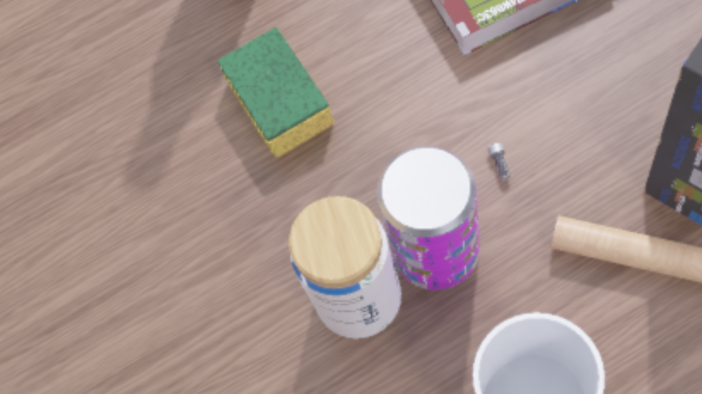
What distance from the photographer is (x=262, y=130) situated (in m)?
0.84

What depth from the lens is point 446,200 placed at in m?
0.70

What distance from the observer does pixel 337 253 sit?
0.69m

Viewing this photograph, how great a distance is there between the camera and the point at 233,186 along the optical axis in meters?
0.86

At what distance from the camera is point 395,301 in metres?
0.78
